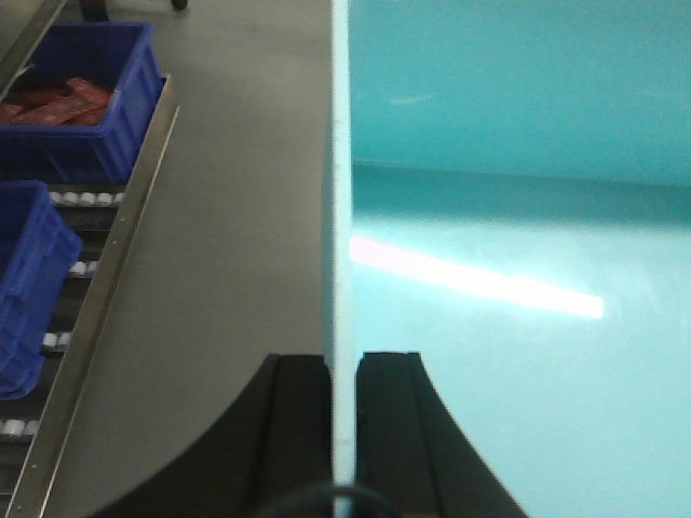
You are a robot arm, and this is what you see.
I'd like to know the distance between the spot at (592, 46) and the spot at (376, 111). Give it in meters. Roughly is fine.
0.10 meters
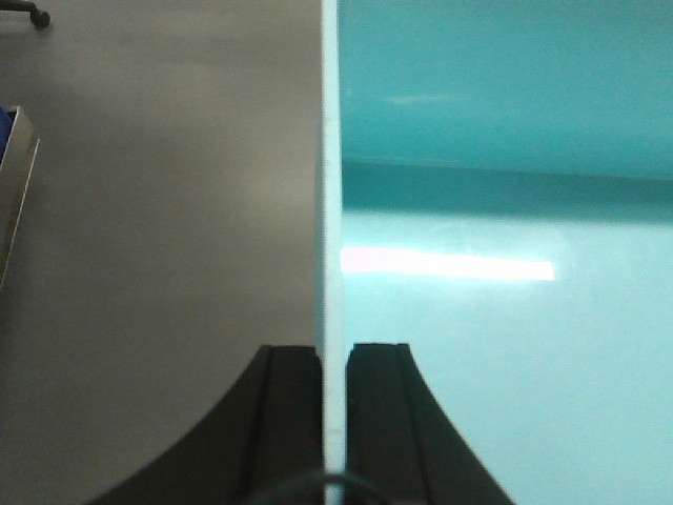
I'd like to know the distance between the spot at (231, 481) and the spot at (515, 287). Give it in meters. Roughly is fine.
0.33 meters
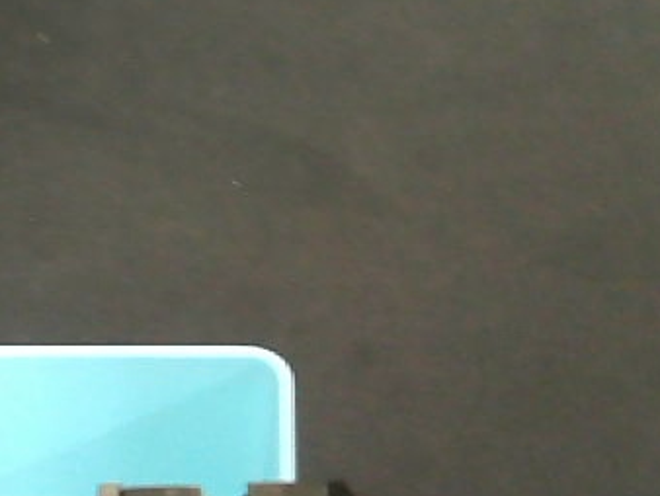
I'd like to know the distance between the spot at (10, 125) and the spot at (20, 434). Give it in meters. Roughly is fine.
0.25 meters
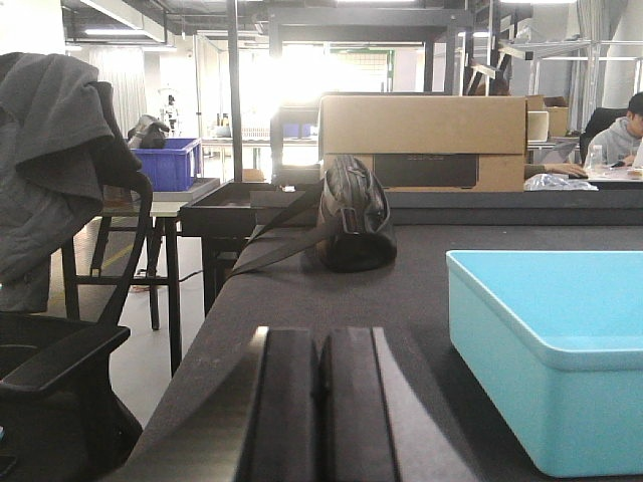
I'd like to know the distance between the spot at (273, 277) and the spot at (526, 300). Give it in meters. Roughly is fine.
0.37 meters
